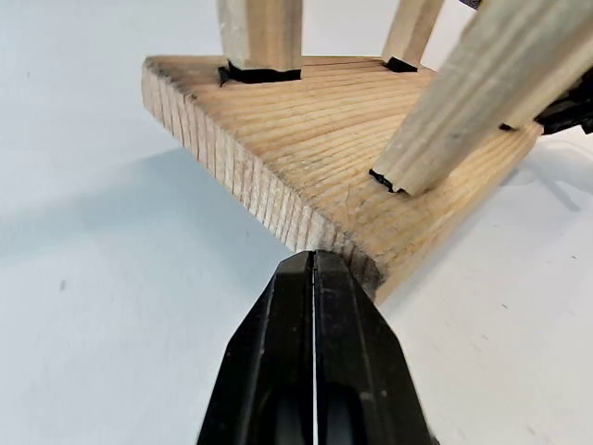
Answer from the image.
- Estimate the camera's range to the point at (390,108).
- about 15.5 centimetres
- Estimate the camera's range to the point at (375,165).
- about 10.7 centimetres
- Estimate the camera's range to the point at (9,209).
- about 11.7 centimetres
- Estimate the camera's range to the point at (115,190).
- about 13.2 centimetres
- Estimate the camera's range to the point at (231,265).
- about 12.2 centimetres
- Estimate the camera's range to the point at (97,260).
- about 11.3 centimetres
